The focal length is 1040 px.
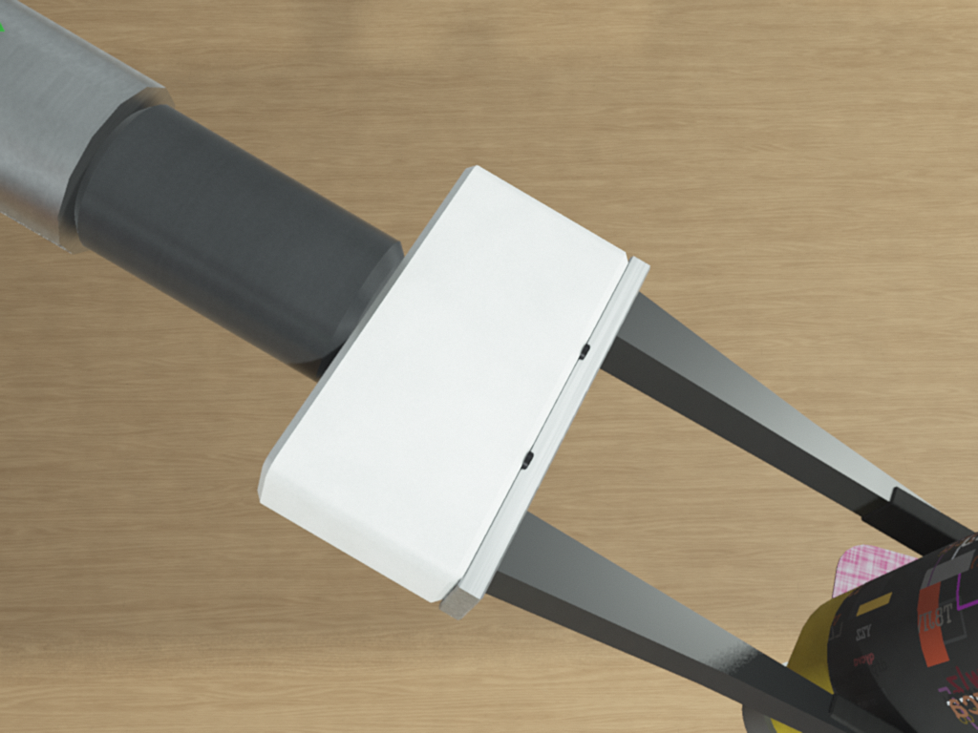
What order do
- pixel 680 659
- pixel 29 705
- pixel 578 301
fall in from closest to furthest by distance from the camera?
pixel 680 659 → pixel 578 301 → pixel 29 705

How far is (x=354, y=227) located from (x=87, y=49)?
7.7 centimetres

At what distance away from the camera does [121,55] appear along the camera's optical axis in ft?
5.84

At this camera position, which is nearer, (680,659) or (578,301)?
(680,659)

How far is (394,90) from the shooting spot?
5.759 feet

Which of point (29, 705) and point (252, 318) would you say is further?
point (29, 705)

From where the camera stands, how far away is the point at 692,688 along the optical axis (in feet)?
4.40

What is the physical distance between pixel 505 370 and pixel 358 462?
1.68 inches

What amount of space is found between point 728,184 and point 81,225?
1538 mm

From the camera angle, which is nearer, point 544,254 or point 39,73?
point 39,73

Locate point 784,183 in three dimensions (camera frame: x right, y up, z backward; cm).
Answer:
(47.8, 29.6, -168.1)

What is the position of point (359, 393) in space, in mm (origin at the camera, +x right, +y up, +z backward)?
(-29, -6, -232)

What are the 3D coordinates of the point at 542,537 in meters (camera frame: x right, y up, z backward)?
(0.012, -0.038, -0.233)

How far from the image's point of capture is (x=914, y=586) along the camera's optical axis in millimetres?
241

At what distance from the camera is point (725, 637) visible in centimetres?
23.5

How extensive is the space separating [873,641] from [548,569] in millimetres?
83

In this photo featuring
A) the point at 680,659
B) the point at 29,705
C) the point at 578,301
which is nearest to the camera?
the point at 680,659

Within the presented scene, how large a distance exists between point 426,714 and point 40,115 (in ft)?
3.94

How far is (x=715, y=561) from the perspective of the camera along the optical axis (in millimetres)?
1413

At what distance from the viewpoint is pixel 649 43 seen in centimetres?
180.5

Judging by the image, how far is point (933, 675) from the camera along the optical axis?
228mm

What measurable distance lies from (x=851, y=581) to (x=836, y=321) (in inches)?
45.17

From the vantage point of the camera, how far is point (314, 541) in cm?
141.9
